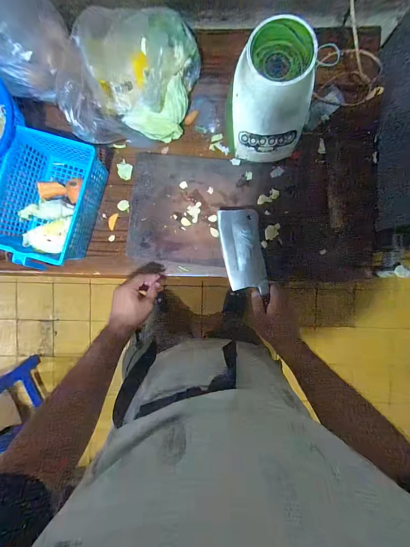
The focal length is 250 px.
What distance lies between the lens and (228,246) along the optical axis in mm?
542

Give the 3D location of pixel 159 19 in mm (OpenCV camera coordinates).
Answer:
(-84, -470, 470)

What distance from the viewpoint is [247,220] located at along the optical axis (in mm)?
539

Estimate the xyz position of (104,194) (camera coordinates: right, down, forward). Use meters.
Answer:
(-0.239, -0.190, 0.606)

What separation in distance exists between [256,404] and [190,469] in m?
0.093

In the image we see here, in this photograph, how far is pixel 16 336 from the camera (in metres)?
1.479

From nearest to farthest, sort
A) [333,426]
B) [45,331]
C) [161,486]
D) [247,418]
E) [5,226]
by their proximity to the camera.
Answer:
[161,486] → [247,418] → [333,426] → [5,226] → [45,331]

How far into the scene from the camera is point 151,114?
539mm

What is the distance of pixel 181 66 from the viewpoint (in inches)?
20.59

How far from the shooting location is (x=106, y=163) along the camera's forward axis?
60.1 cm

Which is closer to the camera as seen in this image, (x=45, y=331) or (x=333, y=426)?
(x=333, y=426)

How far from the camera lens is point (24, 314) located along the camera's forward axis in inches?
58.04

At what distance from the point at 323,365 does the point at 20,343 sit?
168.1cm

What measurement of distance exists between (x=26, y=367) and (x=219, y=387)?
1510 millimetres

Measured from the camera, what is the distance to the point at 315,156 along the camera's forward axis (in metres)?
0.578

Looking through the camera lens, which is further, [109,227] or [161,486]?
[109,227]

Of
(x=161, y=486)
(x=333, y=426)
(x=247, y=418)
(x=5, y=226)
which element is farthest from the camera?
(x=5, y=226)

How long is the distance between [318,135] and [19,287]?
5.380 feet

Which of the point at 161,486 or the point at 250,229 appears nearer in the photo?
the point at 161,486

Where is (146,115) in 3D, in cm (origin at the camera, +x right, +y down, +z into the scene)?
(-12.4, -33.6, 53.9)

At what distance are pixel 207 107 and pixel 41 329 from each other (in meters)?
1.475

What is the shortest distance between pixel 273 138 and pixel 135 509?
0.581 metres

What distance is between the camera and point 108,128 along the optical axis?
54.8cm
